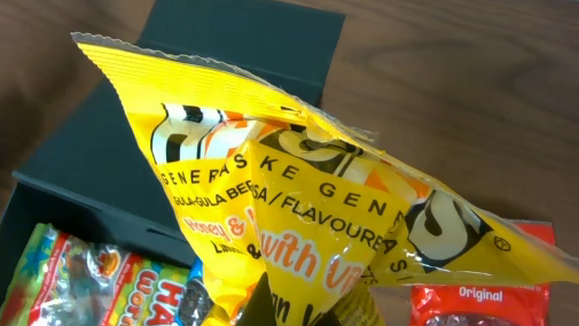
Prompt: Find the distance between the surface at <570, 170> and the camera. Answer in metres.
Response: Looks like 0.316 meters.

Prompt: Tell me how far into the scene the surface at <346, 71> sits, measured from the camera. Answer in metres.
Response: That's 0.355 meters.

Prompt: How far away from the viewer does the surface at <433, 153> sit? Answer in metres.
Response: It's roughly 0.331 meters from the lens.

Prompt: What distance separates the surface at <413, 251> from the camera? Answer in metres.
Response: 0.092 meters.

